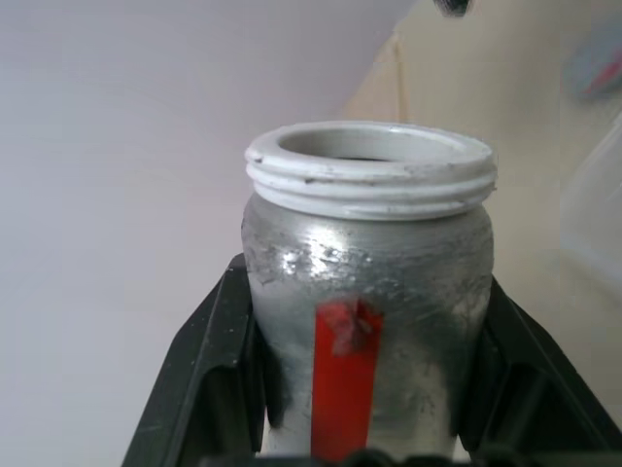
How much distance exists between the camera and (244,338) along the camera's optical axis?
62mm

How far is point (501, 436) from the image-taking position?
6.4 cm

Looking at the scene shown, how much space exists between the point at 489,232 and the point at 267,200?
3.7 cm

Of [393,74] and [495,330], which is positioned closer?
[495,330]

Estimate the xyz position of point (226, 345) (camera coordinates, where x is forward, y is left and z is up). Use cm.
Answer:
(6.1, 1.3, -1.7)

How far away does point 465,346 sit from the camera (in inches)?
2.49

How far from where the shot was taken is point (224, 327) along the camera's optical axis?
0.209 ft

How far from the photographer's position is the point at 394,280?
5.5 centimetres

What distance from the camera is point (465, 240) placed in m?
0.059

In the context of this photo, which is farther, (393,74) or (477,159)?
(393,74)

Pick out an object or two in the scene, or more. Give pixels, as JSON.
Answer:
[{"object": "red strip", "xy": [345, 375]}]

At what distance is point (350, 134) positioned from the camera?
0.076 m

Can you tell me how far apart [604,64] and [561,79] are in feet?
0.093

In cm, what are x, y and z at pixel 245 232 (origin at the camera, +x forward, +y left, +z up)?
(6.5, 1.1, 0.1)

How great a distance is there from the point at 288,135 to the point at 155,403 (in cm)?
4.9

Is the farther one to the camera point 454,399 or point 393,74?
point 393,74

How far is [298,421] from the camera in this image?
2.61 inches
